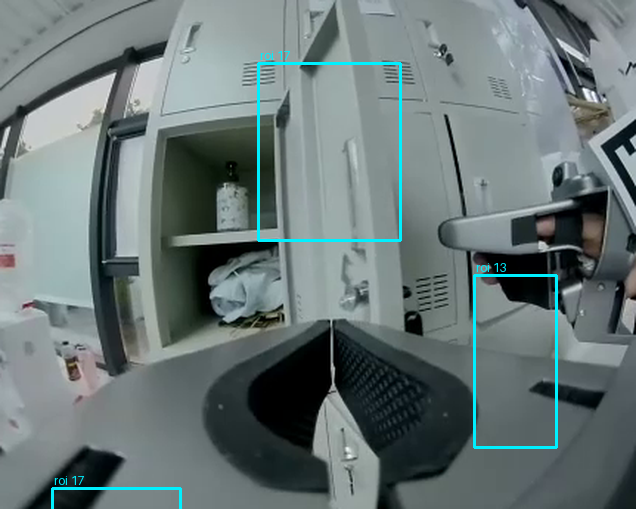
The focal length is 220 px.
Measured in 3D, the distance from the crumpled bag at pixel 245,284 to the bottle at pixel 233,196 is 7.6 inches.
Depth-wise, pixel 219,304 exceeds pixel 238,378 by 17.7 inches.
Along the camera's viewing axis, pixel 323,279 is 9.5 inches out.
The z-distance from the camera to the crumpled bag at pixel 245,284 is 18.8 inches.
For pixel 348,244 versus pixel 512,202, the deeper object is pixel 512,202.
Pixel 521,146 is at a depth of 14.6 inches.
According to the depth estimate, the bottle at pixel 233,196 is 18.4 inches from the camera.
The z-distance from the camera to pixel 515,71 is 14.1 inches.
